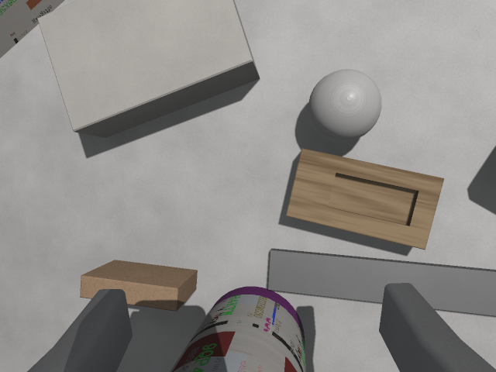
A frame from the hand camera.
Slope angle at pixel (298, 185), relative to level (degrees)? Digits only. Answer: 0
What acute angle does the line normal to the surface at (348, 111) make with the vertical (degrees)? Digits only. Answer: 20
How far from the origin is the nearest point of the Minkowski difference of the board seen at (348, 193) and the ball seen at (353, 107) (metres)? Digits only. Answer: 0.008
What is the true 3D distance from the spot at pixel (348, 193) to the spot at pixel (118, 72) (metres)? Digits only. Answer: 0.152
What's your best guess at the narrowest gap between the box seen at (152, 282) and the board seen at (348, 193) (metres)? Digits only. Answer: 0.072
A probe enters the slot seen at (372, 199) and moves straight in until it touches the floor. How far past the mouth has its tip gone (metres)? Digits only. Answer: 0.004
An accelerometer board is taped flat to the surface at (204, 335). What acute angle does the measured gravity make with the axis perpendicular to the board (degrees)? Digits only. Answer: 90
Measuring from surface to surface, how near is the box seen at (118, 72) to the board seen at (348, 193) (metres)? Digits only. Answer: 0.053
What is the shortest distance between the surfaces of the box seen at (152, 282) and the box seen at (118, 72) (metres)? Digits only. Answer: 0.086
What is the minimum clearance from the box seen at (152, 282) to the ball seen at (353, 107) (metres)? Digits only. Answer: 0.119
